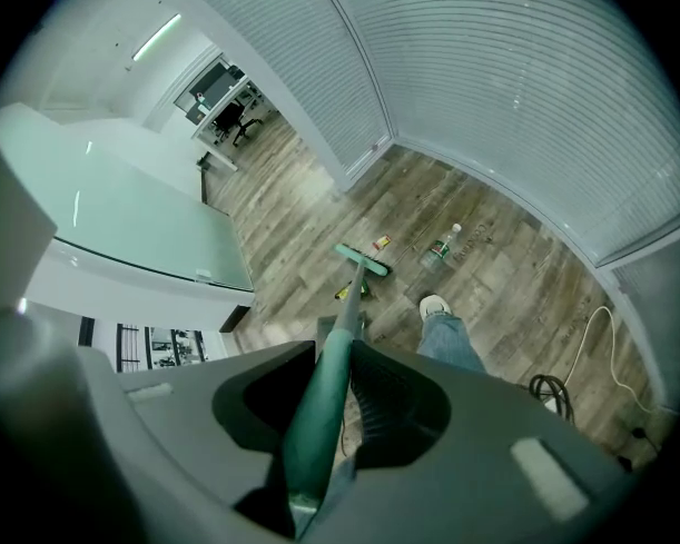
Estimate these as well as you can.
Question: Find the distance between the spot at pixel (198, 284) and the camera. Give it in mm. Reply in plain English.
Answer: Looking through the camera, the spot at pixel (198, 284) is about 728 mm away.

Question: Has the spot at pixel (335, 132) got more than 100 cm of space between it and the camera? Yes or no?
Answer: no

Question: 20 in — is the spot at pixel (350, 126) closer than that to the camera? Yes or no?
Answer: no

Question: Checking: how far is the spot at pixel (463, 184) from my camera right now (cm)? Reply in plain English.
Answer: The spot at pixel (463, 184) sits 64.0 cm from the camera.

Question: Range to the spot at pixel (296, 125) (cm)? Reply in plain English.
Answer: The camera is separated from the spot at pixel (296, 125) by 51.7 cm.

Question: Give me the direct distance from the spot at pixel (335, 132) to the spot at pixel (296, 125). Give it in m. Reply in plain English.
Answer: Measured point to point, the spot at pixel (335, 132) and the spot at pixel (296, 125) are 0.211 m apart.

